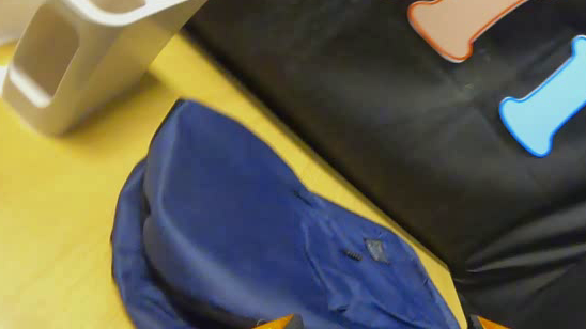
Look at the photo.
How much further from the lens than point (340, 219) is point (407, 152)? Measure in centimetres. 20.3 centimeters
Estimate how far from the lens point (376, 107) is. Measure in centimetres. 62.2 centimeters
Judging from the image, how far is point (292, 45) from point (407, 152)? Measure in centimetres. 32.6 centimeters
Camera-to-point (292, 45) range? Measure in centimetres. 59.8 centimeters
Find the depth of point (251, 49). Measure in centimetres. 61.7 centimeters
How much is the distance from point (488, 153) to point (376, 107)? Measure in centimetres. 25.5 centimeters
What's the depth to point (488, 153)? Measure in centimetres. 60.9 centimeters
